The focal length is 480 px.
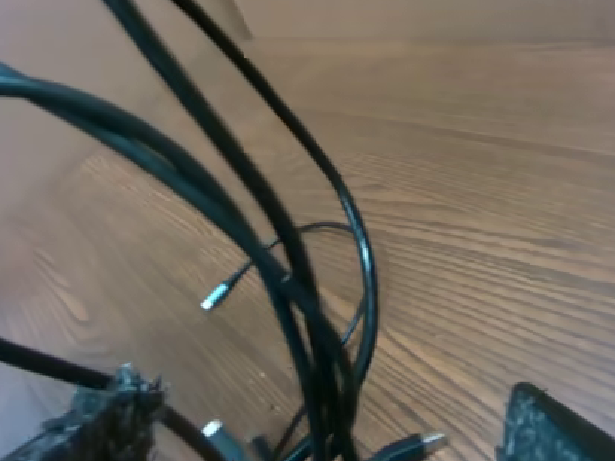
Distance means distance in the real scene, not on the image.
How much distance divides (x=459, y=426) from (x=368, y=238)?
7.08 inches

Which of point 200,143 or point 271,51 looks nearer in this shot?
point 200,143

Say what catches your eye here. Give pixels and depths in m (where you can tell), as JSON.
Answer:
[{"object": "cables", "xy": [295, 284]}, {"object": "silver-tipped plug", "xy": [216, 298], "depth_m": 0.459}]

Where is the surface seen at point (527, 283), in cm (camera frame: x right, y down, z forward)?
(15.1, 3.6, 32.1)

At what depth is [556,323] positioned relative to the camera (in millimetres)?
292

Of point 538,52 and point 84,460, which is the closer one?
point 84,460

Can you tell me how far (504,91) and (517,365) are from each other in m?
0.307

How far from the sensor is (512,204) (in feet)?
1.228

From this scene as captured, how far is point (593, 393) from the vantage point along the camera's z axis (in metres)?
0.256

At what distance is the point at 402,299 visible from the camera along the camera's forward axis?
0.361 metres

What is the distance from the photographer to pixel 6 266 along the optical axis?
28.98 inches

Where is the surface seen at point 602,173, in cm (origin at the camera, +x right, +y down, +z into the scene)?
(22.6, -4.4, 35.5)

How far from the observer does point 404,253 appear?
39.2 centimetres

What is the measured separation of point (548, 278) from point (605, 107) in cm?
18.9

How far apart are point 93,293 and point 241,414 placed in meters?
0.300

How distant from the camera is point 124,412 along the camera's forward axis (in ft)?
0.265

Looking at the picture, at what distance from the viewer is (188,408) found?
15.15 inches
